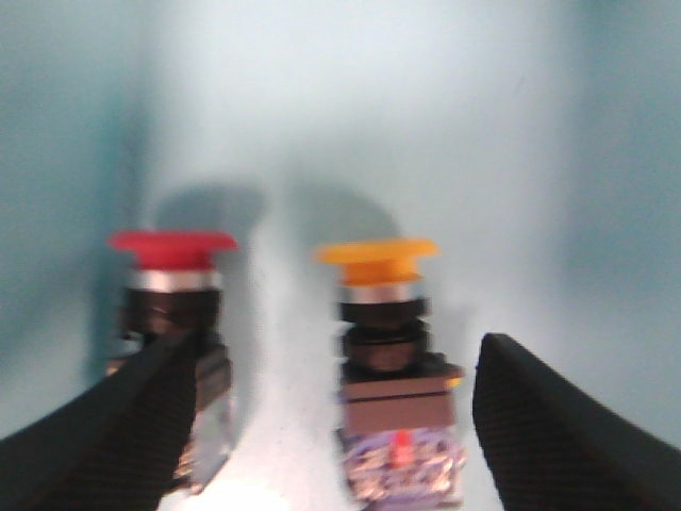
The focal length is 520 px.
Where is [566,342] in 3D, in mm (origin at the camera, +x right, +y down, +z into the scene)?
(83, 36, 191)

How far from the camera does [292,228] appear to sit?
0.641ft

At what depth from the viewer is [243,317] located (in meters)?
0.197

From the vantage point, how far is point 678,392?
0.619ft

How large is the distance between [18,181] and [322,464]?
0.455 ft

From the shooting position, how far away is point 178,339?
106 millimetres

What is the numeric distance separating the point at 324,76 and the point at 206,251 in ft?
0.260

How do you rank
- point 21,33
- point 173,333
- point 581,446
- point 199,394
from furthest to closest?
1. point 199,394
2. point 21,33
3. point 173,333
4. point 581,446

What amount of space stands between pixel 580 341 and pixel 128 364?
15.8 cm

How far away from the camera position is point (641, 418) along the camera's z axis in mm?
189

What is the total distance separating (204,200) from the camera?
19.6cm

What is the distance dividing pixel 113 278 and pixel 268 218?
6.1cm

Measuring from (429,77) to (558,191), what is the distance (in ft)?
0.203

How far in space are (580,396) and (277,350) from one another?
0.126 m

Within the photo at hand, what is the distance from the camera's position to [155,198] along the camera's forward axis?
7.75 inches

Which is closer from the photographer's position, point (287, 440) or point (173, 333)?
point (173, 333)

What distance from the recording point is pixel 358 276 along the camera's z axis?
0.161m

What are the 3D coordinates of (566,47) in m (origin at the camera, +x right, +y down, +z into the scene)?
(0.081, -0.069, 0.188)

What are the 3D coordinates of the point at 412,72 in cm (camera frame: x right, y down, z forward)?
(2.7, -6.2, 19.1)

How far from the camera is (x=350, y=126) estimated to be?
0.634 ft

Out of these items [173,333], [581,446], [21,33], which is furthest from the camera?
[21,33]

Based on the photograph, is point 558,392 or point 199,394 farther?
point 199,394
